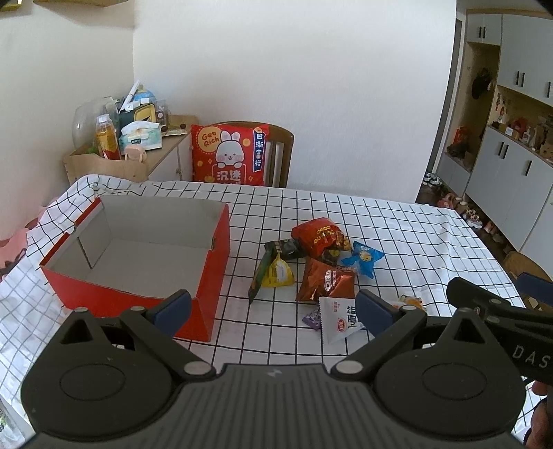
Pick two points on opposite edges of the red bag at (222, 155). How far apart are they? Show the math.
Physical span ~ 33.2 cm
Edges: (192, 155), (264, 155)
Span in pixels = 264 - 192 = 72 px
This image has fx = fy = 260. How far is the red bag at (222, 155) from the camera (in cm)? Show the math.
Depth = focal length * physical span / span in pixels = 260 * 33.2 / 72 = 119.9 cm
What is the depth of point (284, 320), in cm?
38.3
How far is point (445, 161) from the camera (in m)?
2.555
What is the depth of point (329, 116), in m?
1.152
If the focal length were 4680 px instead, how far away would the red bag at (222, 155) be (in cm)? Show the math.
Depth = focal length * physical span / span in pixels = 4680 * 33.2 / 72 = 2158.0 cm
